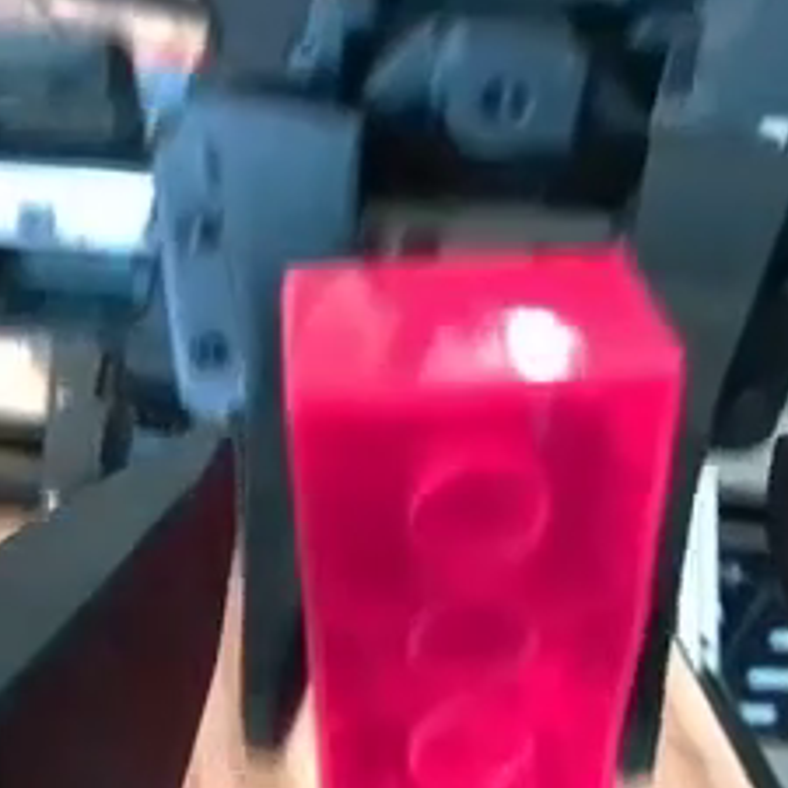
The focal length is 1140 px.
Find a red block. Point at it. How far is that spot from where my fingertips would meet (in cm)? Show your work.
Where the fingertips would meet: pixel (526, 493), depth: about 11.0 cm
Red block: pixel (488, 369), depth: about 9.3 cm
Forward = object depth - fingertip depth = 9.3 - 11.0 = -1.7 cm
Right of the fingertips: about -0.5 cm
Down from the fingertips: about -1.3 cm
Total distance = sqrt(forward^2 + right^2 + down^2) = sqrt((-1.7)^2 + (-0.5)^2 + (-1.3)^2) = 2.2 cm
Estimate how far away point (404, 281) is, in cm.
10.6
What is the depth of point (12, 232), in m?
0.182
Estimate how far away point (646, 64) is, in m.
0.172
